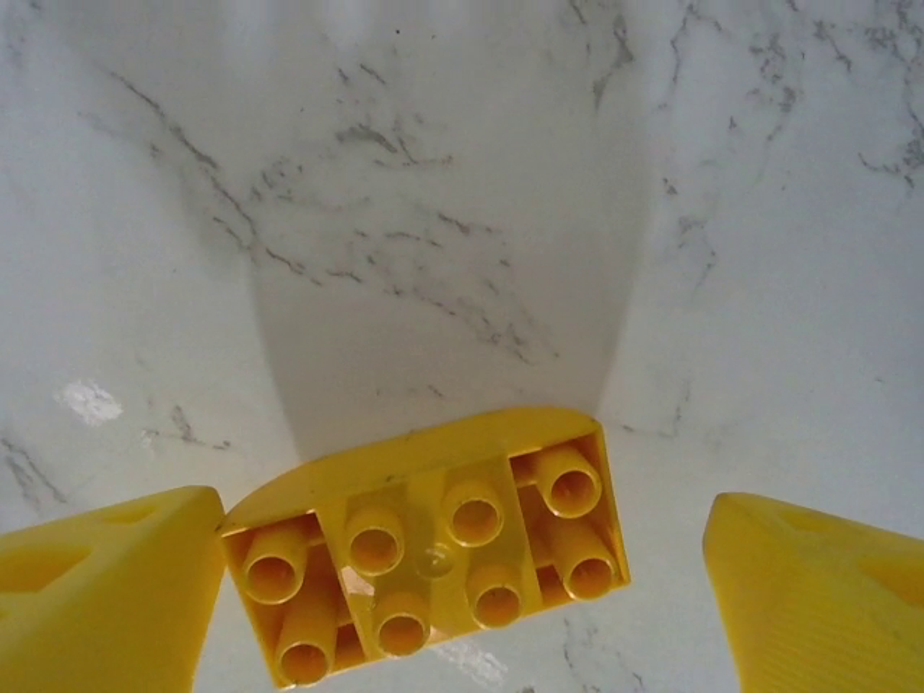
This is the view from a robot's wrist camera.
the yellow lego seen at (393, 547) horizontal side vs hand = Left
